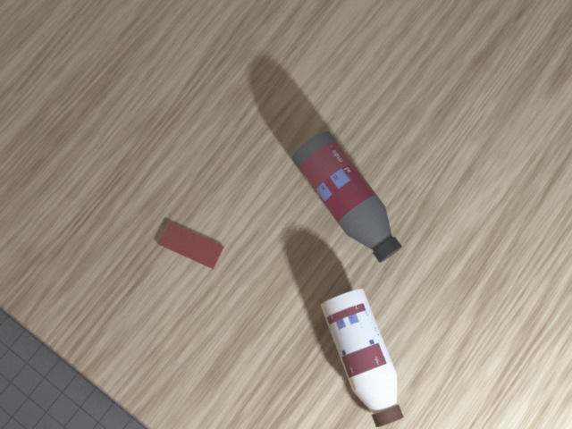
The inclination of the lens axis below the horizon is 75 degrees.
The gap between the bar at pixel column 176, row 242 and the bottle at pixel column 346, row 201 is 0.117m.
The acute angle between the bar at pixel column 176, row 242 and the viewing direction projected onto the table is 67 degrees.
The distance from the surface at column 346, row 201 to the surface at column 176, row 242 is 0.194m.
